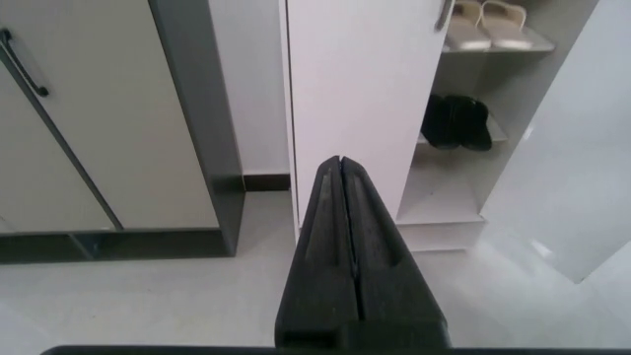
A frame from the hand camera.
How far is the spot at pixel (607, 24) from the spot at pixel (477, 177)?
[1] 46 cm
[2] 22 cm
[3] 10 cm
1
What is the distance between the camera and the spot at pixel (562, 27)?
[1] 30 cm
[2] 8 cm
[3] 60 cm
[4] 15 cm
3
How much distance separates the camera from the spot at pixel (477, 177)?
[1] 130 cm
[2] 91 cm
2
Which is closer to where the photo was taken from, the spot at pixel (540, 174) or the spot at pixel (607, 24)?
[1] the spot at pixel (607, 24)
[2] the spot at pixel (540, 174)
1
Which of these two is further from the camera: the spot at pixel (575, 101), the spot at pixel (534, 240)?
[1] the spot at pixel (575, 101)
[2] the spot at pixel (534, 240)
2
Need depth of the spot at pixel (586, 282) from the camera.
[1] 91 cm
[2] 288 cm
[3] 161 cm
1
